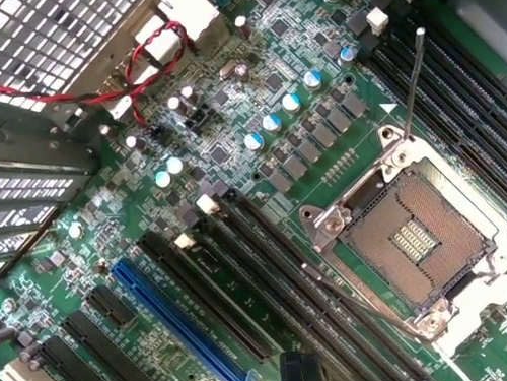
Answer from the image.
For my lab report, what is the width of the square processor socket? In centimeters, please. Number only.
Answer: 5.9
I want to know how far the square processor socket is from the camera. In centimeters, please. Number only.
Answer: 20.1
